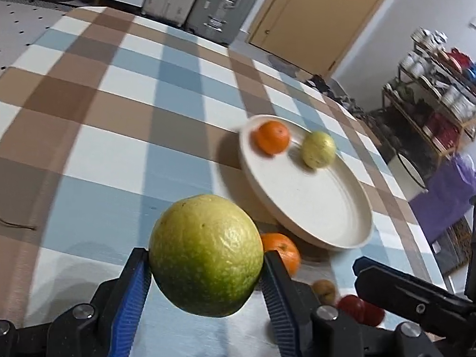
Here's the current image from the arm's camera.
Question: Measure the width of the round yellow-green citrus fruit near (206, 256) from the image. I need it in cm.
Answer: 4.5 cm

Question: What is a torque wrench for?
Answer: It tightens a bolt or nut to a specific torque.

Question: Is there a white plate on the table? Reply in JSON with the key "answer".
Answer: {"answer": "yes"}

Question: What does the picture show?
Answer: A gripper holds a round yellow-green fruit above a checked table with a white plate and more fruit-like items.

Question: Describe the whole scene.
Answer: A dark gripper holds a round yellow-green fruit over a table with a blue, brown and white checked pattern. A white plate nearby holds an orange round item and a yellow-green one, with more small round items beside it. Behind the table are a grey floor and a rack with shoes on it.

